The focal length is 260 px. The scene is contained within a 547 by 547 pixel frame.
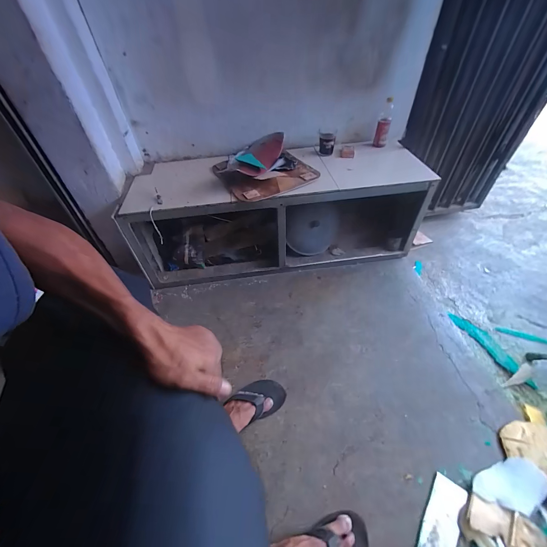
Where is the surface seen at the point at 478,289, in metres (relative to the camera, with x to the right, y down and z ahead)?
(1.022, 0.078, 1.313)

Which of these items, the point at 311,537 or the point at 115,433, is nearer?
the point at 115,433

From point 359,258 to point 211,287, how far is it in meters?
0.70

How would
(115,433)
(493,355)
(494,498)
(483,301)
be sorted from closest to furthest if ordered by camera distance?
(115,433)
(494,498)
(493,355)
(483,301)

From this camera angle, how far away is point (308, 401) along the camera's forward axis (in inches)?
33.19

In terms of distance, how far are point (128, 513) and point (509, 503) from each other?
0.86 m

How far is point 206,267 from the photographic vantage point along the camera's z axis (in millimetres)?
1209

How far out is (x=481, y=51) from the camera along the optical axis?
1.23 metres

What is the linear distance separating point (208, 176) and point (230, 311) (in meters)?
0.56

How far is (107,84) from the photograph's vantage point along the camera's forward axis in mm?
920

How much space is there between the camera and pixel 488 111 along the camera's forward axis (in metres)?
1.39

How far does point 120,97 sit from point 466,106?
1648mm

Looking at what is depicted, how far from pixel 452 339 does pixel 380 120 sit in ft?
3.17

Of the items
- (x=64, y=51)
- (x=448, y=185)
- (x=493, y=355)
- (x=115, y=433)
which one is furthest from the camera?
(x=448, y=185)

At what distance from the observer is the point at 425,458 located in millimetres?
726

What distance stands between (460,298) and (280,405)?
41.09 inches

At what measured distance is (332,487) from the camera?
0.69m

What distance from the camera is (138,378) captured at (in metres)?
0.35

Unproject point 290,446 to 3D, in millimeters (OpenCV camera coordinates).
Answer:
(49, 501, 763)

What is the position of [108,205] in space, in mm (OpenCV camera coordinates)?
(-606, -251, 966)

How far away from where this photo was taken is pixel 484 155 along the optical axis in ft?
4.97

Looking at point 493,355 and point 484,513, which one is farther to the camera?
point 493,355
